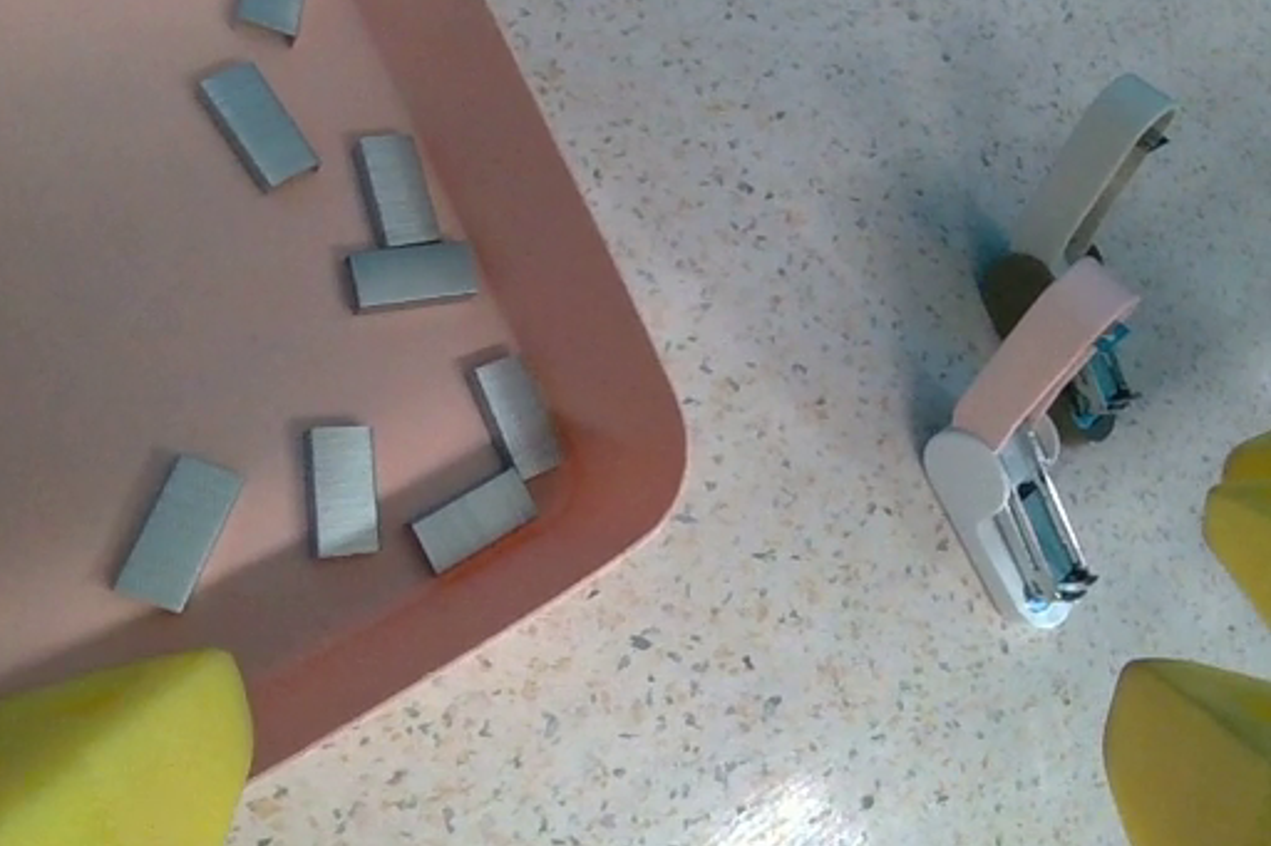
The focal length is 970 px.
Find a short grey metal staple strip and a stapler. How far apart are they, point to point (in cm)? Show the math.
Short grey metal staple strip: pixel (182, 527), depth ~ 17.6 cm
Stapler: pixel (989, 465), depth ~ 25.9 cm
Gap across the image ~ 17.6 cm
Depth gap = 25.9 - 17.6 = 8.3 cm
Total distance = sqrt(gap across the image**2 + depth gap**2) = sqrt(17.6**2 + 8.3**2) = 19.5 cm
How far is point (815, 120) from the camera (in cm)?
28.5
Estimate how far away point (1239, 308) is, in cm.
36.5
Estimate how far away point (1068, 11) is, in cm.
35.8
